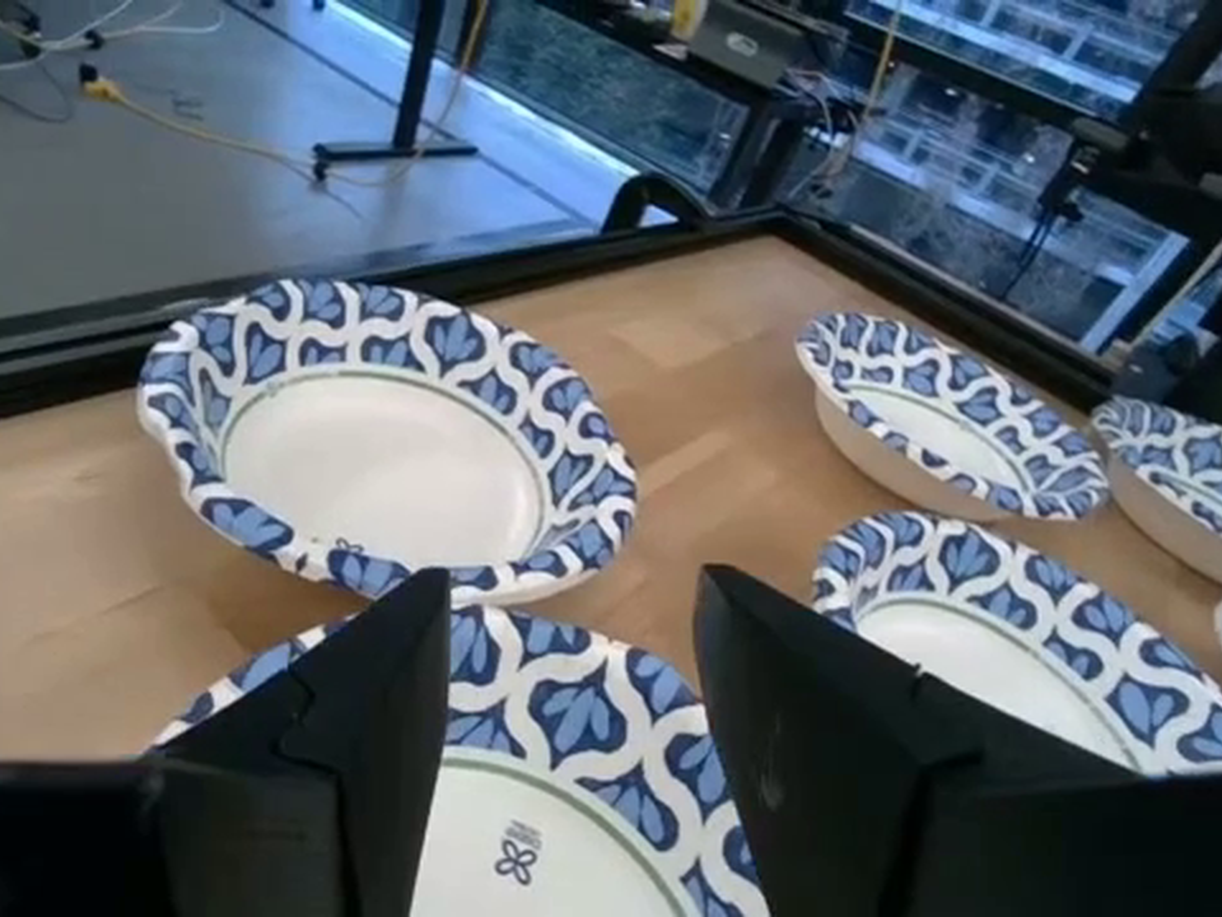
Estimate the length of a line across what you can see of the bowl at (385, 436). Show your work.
Real span: about 17.9 cm
Opposite edges: (142, 368), (632, 517)
Span in pixels = sqrt((632 - 142)^2 + (517 - 368)^2) = 512 px
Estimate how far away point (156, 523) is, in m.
0.294
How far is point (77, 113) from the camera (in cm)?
252.5
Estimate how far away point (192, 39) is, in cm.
327.4
